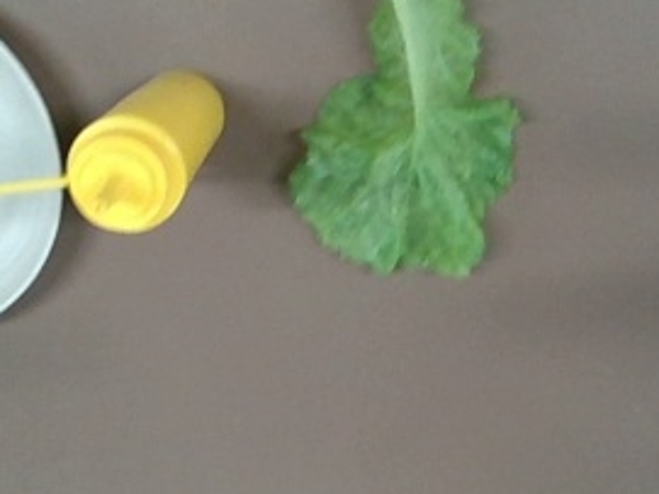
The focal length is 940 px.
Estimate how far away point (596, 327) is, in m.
0.537
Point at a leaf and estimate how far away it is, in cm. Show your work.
Position in the image: (409, 156)
Endpoints: (363, 263), (468, 22)
Size in pixels = √((468 - 363)² + (263 - 22)²) = 263 px
Real size ≈ 14.0 cm
Depth = focal length · real size / size in pixels = 940 · 14.0 / 263 = 50.0 cm
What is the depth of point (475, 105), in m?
0.489
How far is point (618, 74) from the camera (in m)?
0.491
